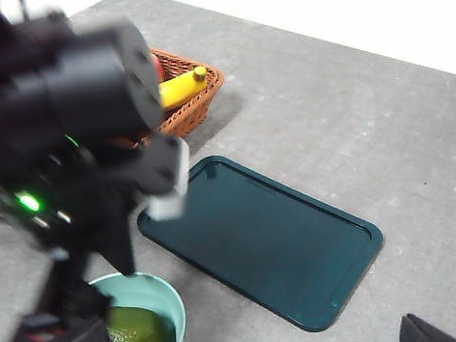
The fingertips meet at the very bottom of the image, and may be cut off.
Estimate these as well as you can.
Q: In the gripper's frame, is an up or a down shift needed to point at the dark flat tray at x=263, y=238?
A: down
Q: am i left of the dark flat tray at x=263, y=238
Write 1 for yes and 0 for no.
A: 1
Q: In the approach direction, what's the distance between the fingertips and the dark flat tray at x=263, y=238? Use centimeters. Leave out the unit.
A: 37.2
